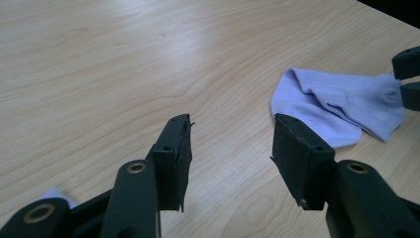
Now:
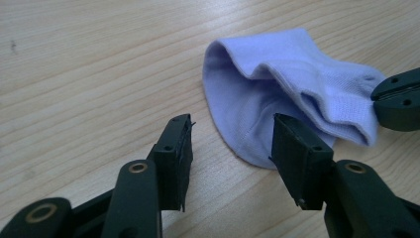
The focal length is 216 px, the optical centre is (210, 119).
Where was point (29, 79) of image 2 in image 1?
out of view
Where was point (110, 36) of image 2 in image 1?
out of view
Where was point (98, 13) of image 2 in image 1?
out of view
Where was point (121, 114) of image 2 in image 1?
out of view
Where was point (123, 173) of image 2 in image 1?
on the gripper
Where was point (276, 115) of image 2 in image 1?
on the gripper
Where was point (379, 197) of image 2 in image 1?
on the gripper
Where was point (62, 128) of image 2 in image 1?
out of view
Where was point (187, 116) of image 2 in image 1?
on the gripper
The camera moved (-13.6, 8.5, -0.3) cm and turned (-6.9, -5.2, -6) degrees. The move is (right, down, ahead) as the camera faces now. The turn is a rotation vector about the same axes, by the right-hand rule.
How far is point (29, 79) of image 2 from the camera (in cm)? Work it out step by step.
Same point in image 1: out of view, so can't triangulate
Estimated depth ~ 13.9 cm
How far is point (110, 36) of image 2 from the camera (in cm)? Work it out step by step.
Same point in image 1: out of view, so can't triangulate
Estimated depth ~ 16.0 cm
